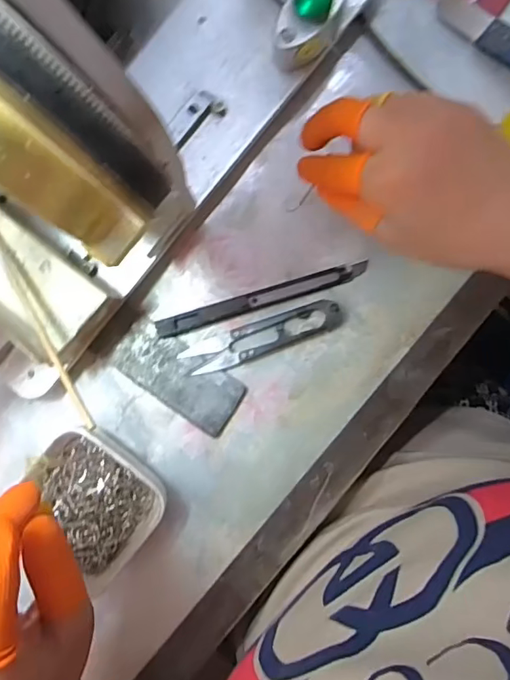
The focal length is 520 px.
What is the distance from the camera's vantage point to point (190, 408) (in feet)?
1.081

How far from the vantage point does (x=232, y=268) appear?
1.095ft

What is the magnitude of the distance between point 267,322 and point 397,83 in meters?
0.170

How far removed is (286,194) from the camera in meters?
0.332

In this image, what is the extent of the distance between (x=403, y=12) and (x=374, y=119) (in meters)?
0.134

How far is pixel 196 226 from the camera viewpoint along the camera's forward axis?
33.0 centimetres

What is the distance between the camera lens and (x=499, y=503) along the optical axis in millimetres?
261

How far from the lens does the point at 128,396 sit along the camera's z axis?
0.338 m

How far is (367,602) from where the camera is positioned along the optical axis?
9.71 inches

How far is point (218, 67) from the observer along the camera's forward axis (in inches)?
12.44

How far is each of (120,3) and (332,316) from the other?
0.821 feet

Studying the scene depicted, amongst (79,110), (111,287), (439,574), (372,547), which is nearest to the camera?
(79,110)

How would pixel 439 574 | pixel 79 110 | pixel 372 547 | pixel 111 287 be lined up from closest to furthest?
pixel 79 110 < pixel 439 574 < pixel 372 547 < pixel 111 287

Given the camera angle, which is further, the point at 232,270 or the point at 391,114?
the point at 232,270

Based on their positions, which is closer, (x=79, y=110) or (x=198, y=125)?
(x=79, y=110)

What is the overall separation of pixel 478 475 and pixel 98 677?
0.278 m

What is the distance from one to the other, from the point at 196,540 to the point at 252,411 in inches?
3.51

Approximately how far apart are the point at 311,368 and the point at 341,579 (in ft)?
0.402

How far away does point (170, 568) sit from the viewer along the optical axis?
334mm

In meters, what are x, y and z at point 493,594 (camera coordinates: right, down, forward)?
(0.098, 0.105, 0.215)

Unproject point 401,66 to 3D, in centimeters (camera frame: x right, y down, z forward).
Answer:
(9.2, -17.2, 32.8)

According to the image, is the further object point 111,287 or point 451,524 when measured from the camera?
point 111,287

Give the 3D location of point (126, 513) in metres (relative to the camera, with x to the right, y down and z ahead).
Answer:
(-0.078, 0.106, 0.319)
